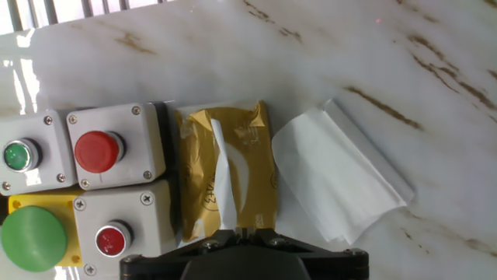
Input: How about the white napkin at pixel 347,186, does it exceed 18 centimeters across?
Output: no
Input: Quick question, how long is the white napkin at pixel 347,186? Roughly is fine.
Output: 14 centimeters
